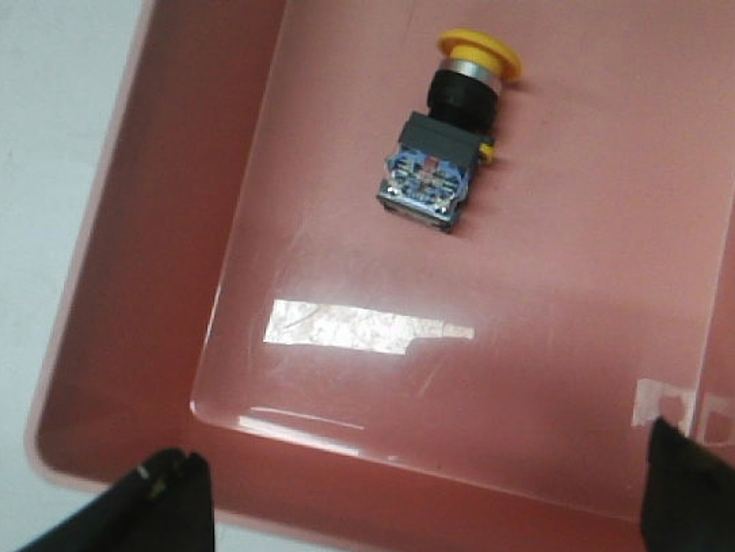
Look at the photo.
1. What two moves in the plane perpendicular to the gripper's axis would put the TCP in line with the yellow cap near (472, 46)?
Right 2.2 cm, up 7.5 cm.
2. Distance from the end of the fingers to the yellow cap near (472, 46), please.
22.0 cm.
